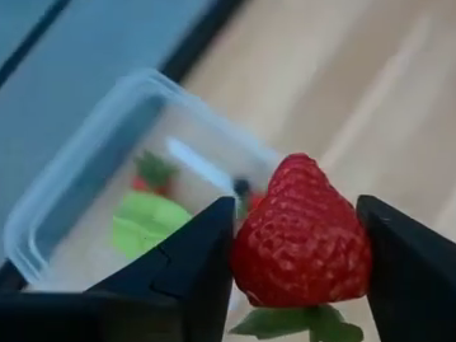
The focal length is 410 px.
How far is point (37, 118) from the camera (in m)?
1.377
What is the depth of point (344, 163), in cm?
31.7
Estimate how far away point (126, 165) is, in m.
0.358
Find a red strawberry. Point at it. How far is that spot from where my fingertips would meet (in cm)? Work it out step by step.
Where the fingertips would meet: pixel (289, 218), depth ~ 11.0 cm
Red strawberry: pixel (302, 251), depth ~ 8.3 cm
Forward = object depth - fingertip depth = 8.3 - 11.0 = -2.7 cm
Right of the fingertips ~ 0.0 cm
Down from the fingertips ~ 0.2 cm
Straight-line distance = sqrt(forward**2 + right**2 + down**2) = sqrt((-2.7)**2 + 0.0**2 + 0.2**2) = 2.7 cm
